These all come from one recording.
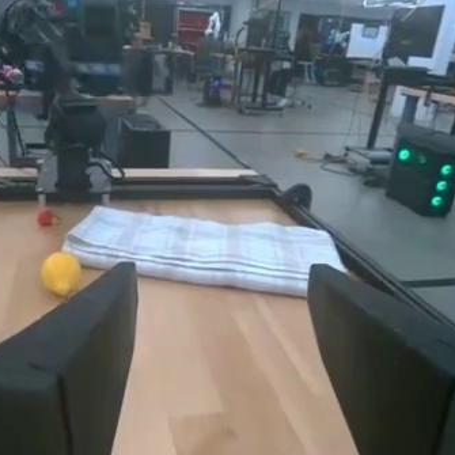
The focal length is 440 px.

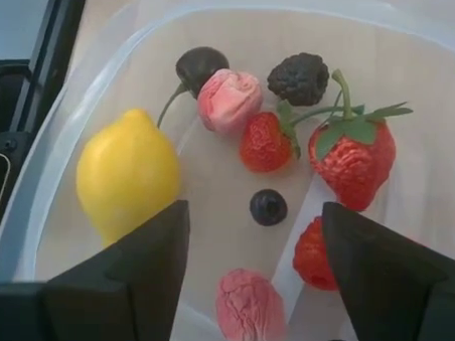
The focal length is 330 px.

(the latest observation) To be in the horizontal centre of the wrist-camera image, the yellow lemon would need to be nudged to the right.
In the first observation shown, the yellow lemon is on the left.
